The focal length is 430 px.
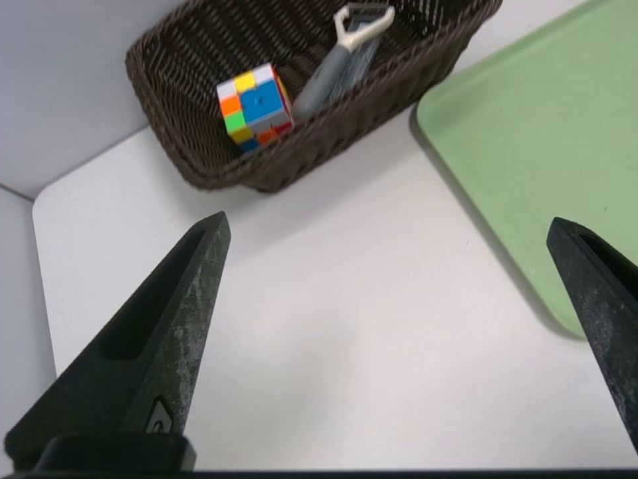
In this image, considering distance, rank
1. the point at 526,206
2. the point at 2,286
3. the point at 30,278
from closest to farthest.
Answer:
the point at 526,206
the point at 2,286
the point at 30,278

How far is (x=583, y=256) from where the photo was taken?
0.10 meters

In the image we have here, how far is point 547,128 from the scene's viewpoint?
0.37m

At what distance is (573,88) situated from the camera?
1.224 feet

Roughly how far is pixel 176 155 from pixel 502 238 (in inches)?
10.69

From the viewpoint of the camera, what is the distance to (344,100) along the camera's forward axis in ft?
1.09

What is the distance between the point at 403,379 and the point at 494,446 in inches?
3.13

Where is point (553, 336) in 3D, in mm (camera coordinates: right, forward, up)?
(178, 309, -74)

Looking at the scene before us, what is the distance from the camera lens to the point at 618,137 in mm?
344

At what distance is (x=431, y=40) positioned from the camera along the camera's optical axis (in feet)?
1.06

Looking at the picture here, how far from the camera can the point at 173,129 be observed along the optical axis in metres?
0.37

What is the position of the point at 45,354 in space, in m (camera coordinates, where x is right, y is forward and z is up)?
(-0.275, 0.454, -0.117)

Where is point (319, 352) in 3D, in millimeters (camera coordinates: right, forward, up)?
(2, 362, -95)

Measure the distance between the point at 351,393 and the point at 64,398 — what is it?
0.30m

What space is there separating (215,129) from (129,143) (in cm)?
13.5

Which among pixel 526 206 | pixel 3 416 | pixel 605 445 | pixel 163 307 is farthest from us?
pixel 3 416

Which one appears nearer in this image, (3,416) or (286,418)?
(286,418)

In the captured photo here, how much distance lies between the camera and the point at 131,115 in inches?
20.10

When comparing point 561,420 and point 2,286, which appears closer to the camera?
point 561,420

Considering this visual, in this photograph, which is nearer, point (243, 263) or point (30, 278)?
point (243, 263)

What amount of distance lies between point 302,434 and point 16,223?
15.94 inches

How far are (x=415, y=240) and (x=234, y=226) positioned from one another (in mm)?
180

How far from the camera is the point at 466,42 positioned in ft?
1.18
